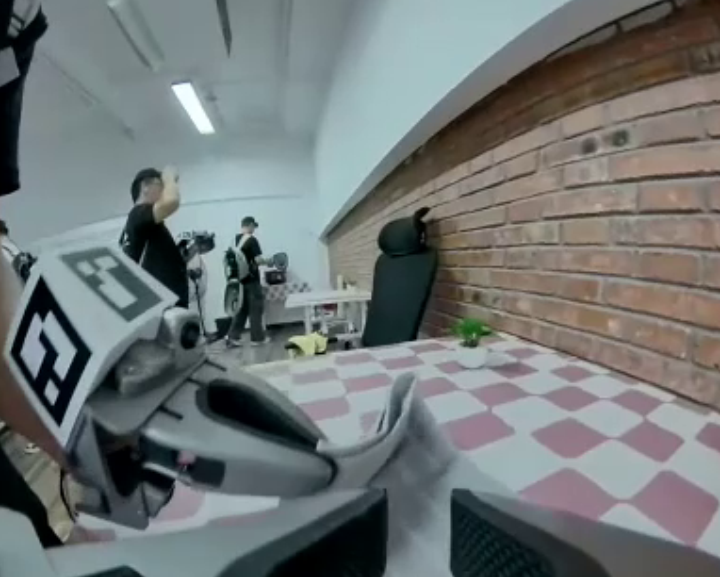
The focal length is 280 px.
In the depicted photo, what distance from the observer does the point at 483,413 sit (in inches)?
12.72

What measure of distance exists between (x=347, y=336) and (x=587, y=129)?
1.609 meters

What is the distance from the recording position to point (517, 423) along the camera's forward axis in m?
0.289

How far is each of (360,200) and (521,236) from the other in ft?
5.861

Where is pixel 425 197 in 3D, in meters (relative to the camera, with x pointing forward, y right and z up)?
(1.200, 0.265, 0.396)

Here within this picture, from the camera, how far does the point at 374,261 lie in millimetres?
2021

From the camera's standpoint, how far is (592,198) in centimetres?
45.3

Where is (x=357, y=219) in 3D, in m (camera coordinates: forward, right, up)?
(2.442, -0.030, 0.577)

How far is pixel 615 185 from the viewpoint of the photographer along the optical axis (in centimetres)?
40.1

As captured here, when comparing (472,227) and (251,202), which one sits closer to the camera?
(472,227)

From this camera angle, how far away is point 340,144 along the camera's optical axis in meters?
2.326

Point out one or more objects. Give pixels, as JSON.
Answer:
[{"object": "person", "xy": [163, 246]}]

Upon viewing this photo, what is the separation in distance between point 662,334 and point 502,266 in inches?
18.10

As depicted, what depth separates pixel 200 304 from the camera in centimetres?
431.0

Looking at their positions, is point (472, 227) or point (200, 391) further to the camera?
point (472, 227)

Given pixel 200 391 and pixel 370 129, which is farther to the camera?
pixel 370 129

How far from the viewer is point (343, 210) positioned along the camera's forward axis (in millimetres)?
2556

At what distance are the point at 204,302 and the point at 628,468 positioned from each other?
494.5 centimetres
